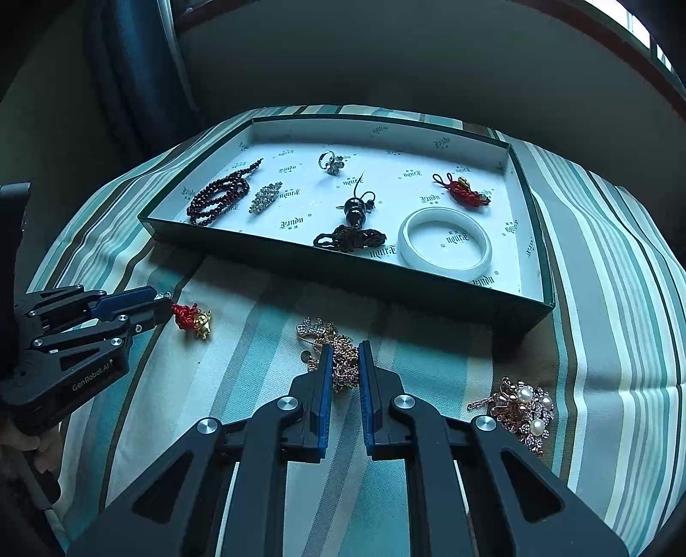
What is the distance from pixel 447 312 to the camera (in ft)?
0.47

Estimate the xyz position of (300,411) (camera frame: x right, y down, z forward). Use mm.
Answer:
(-15, 40, 76)

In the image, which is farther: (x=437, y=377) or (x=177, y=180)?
(x=177, y=180)

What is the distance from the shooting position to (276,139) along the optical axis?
30.0 centimetres

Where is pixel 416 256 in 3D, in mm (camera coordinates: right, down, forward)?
(44, -19, 159)

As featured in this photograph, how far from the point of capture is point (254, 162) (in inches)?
10.64

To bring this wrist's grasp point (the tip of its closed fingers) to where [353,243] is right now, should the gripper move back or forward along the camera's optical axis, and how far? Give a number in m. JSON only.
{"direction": "forward", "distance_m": 0.040}

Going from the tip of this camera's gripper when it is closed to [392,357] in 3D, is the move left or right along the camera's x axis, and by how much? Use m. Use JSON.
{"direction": "right", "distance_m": 0.024}

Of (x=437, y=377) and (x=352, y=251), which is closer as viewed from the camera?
(x=437, y=377)

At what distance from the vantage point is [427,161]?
246mm

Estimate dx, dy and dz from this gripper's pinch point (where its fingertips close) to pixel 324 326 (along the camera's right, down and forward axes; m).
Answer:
(-0.014, -0.014, 0.019)

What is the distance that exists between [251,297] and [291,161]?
0.573ft

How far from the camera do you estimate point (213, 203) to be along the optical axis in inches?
8.17

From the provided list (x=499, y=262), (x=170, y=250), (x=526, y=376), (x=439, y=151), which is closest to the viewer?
(x=526, y=376)

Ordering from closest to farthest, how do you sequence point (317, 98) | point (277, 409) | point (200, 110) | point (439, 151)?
point (277, 409)
point (439, 151)
point (317, 98)
point (200, 110)

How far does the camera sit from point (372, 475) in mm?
102

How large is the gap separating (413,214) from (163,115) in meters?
0.84

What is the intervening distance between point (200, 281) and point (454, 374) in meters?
0.18

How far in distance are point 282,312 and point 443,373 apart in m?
0.10

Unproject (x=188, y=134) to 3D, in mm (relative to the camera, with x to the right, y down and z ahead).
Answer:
(-530, -511, 650)

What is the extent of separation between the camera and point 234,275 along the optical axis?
6.90 inches

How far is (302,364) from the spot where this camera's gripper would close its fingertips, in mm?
27

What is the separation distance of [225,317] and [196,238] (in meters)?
0.07

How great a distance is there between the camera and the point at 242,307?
16.0 centimetres

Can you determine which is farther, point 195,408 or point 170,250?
point 170,250

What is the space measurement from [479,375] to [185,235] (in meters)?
0.22

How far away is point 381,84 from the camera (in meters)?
0.52
